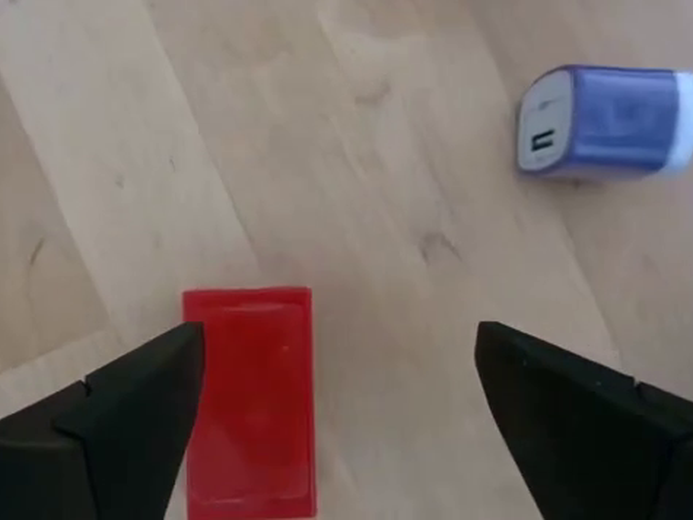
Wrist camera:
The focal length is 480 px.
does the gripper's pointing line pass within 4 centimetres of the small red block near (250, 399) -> yes
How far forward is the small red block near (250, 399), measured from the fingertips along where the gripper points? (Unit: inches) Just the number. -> 0.2
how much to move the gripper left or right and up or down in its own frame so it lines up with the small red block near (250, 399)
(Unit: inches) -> left 0.8, then down 0.8
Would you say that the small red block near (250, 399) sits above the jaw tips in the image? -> no
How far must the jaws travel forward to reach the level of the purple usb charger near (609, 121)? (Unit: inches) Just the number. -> 1.1
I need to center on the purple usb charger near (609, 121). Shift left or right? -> right
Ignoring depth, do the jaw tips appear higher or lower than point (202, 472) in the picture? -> higher
